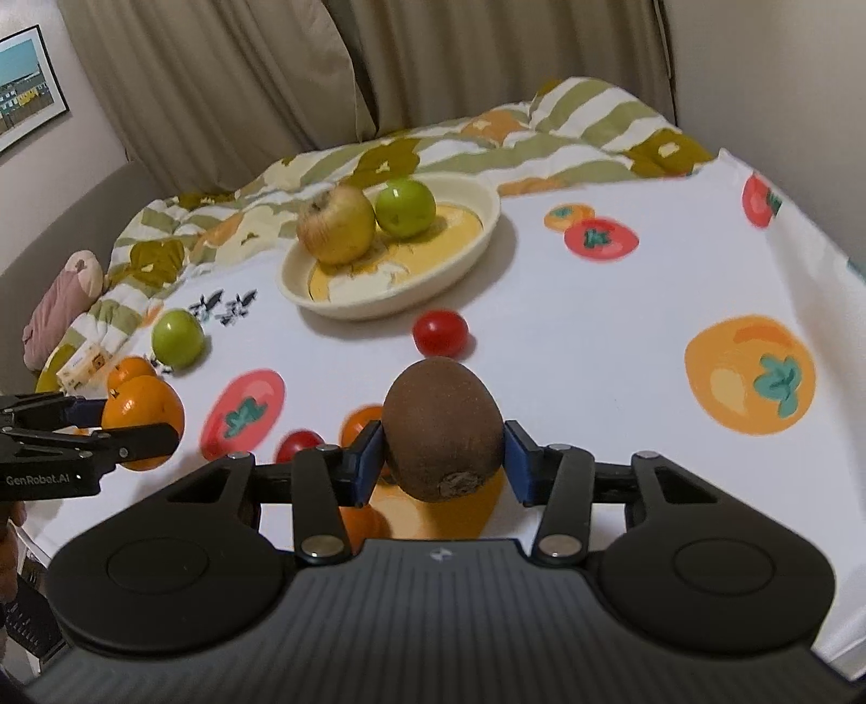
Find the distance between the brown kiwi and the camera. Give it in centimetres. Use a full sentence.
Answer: From the viewpoint of this photo, the brown kiwi is 12.5 centimetres away.
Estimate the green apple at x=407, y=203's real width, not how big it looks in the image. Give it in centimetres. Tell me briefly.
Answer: In reality, the green apple at x=407, y=203 is 5.3 centimetres wide.
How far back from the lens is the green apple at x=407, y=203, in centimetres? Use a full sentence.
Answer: The scene depth at the green apple at x=407, y=203 is 33.1 centimetres.
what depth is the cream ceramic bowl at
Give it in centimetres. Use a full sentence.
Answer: The camera sees the cream ceramic bowl at a depth of 35.3 centimetres.
